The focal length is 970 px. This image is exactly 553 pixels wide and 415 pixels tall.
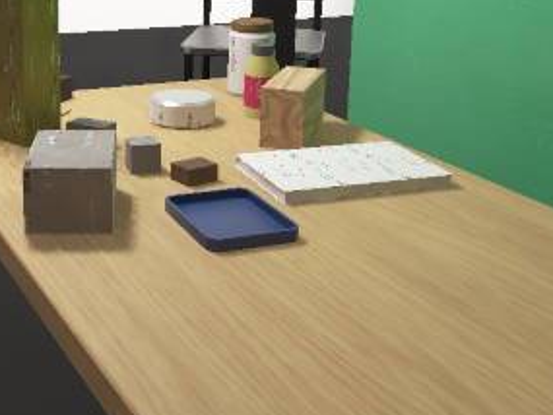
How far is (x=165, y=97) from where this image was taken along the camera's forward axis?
4.034ft

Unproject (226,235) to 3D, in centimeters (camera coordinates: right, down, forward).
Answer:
(-4.6, 2.5, 87.7)

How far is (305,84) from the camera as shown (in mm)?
1158

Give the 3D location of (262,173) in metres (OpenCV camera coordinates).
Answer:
(-0.015, -0.036, 1.017)

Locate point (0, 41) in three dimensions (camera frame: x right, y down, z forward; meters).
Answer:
(-0.321, -0.193, 1.098)

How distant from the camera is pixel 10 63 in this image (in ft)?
3.598

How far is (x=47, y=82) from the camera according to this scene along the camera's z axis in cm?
112.0

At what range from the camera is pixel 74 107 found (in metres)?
1.306

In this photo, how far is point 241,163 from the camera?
1070 mm

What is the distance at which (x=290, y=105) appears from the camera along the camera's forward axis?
1133 millimetres

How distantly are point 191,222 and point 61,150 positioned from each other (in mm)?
143

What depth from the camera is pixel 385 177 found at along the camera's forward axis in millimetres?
1022

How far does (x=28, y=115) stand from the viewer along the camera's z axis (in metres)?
1.108
